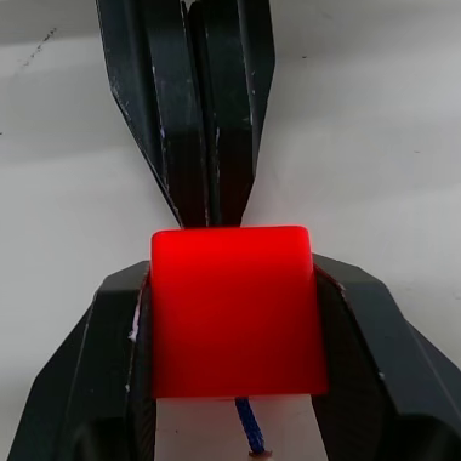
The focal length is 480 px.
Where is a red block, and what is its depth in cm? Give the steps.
Location: (234, 309)
Endpoints: (235, 227), (240, 395)
Size in the image = sqrt((240 - 235)**2 + (395 - 227)**2) = 168 px
Physical size ~ 2.9 cm
Depth = focal length * physical size / size in the image = 480 * 2.9 / 168 = 8.3 cm
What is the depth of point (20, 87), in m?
0.12
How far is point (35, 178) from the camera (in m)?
0.11
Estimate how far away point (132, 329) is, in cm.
6.9
